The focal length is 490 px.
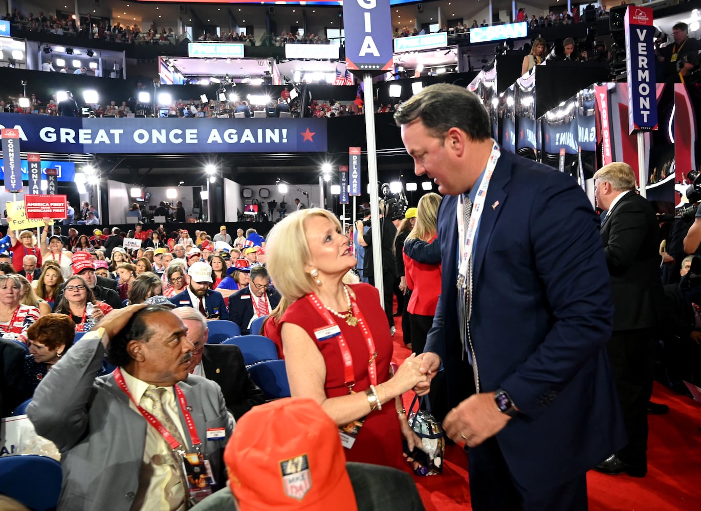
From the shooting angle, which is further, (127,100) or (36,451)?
(127,100)

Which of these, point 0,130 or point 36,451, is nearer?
point 36,451

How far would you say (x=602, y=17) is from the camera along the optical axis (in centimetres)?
2619

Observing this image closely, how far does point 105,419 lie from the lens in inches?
69.4

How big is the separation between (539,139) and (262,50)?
25933 mm

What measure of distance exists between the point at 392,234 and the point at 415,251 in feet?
12.5

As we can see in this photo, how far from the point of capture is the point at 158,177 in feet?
83.4

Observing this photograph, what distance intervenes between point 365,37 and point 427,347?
1793 millimetres

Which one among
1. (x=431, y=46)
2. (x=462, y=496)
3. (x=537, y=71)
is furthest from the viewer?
(x=431, y=46)

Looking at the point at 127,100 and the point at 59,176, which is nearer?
the point at 59,176

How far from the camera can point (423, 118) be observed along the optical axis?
1364mm

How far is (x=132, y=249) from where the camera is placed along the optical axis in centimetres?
1275

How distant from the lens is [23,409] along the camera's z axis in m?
2.78

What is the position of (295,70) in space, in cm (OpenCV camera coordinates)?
(-346, -1162, 3094)

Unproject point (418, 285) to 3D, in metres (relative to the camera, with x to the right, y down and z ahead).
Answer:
(0.54, 0.24, 3.96)

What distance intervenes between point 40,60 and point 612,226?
112ft

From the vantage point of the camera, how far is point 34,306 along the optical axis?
4.86 metres

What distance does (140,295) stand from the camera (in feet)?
16.2

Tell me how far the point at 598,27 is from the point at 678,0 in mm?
3538

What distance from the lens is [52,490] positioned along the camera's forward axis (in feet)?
6.31

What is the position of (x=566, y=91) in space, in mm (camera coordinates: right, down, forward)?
(4098, -3109, 9336)

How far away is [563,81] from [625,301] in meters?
7.67

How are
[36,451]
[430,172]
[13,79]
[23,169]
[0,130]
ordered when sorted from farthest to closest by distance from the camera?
[13,79] → [23,169] → [0,130] → [36,451] → [430,172]
